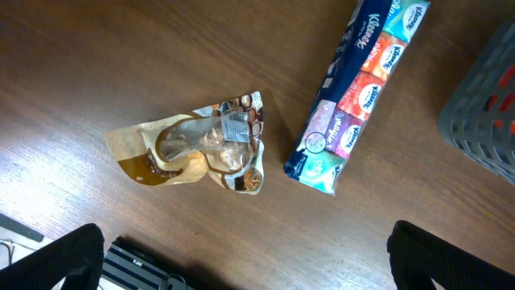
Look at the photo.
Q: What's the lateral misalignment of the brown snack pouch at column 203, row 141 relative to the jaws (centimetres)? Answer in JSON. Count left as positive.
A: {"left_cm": 7.6}
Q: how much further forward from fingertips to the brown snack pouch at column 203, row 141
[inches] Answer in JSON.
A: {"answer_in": 9.9}
